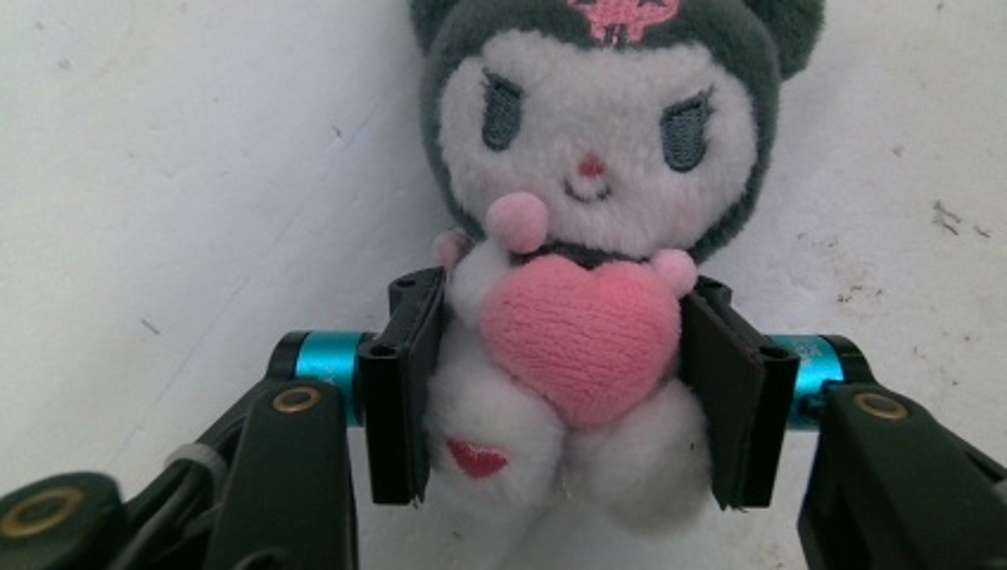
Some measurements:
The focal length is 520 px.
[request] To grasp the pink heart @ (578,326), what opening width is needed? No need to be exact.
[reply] About 26 mm
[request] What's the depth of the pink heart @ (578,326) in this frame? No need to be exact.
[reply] About 69 mm
